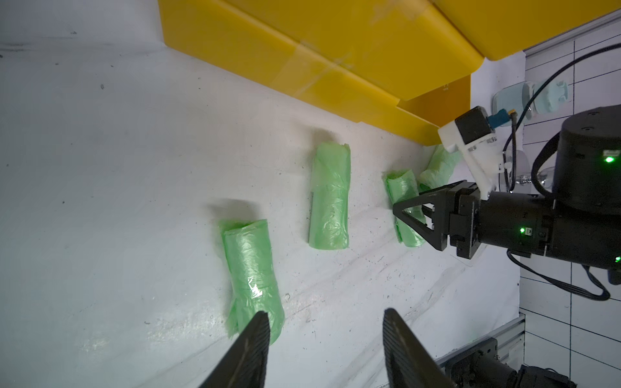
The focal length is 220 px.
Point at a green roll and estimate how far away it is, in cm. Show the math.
Location: (328, 236)
Edge pixels: (328, 249), (331, 142)
Apparent size = sqrt((331 - 328)**2 + (249 - 142)**2) = 107 px
Real size ~ 10.4 cm
Depth = focal length * real size / apparent size = 220 * 10.4 / 107 = 21.4 cm
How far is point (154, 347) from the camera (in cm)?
17.2
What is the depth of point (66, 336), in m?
0.147
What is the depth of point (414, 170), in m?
0.353
